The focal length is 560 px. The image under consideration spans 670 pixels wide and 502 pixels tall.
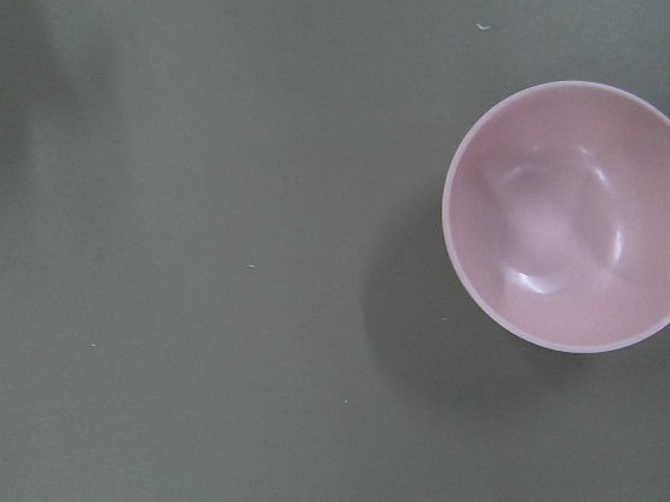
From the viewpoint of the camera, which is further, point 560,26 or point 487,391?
point 560,26

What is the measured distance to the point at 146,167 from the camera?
32.8 centimetres

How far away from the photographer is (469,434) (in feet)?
1.032

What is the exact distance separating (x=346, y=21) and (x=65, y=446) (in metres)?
0.292

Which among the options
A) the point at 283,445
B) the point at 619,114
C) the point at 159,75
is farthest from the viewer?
the point at 159,75

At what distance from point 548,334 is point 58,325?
26.6cm

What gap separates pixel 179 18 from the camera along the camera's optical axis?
33.6cm

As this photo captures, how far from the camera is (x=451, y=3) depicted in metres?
0.339

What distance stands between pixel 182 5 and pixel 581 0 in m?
0.238

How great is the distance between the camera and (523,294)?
1.028ft

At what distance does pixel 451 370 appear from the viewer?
1.045 ft

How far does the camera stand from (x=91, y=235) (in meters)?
0.324

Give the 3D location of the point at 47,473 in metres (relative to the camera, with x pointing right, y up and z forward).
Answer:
(-0.160, -0.124, 0.309)

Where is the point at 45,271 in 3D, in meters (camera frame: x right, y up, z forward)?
(-0.165, -0.012, 0.321)

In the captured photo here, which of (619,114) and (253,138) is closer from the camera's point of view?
(619,114)

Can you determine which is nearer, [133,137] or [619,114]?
[619,114]

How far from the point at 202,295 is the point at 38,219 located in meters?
0.104

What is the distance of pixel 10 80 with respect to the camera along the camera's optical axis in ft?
1.089

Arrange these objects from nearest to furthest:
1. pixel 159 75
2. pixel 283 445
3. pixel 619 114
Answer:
pixel 619 114 → pixel 283 445 → pixel 159 75

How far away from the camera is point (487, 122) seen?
28.0 cm

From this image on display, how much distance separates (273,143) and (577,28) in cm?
19.4

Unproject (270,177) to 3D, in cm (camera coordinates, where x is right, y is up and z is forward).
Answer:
(-3.8, 4.3, 32.8)

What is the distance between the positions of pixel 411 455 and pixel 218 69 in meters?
0.249
